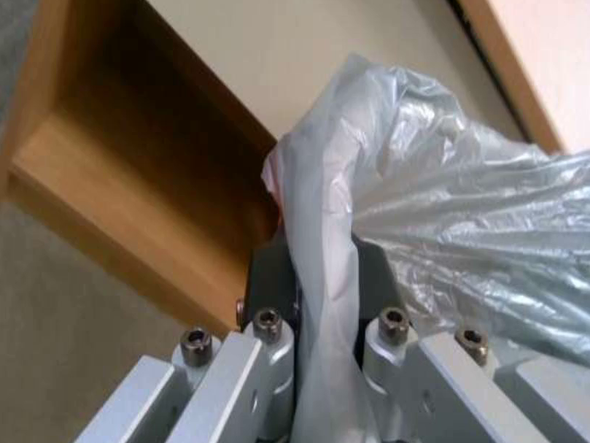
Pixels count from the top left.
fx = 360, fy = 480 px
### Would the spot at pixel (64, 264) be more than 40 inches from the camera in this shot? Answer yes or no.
no

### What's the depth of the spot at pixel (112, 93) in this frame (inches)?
The spot at pixel (112, 93) sits about 18.1 inches away.

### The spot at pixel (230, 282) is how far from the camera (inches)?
Close to 19.3 inches.

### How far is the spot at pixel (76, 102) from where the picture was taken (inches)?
That's 16.3 inches.

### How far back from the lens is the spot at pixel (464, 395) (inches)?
I'd estimate 2.8 inches.

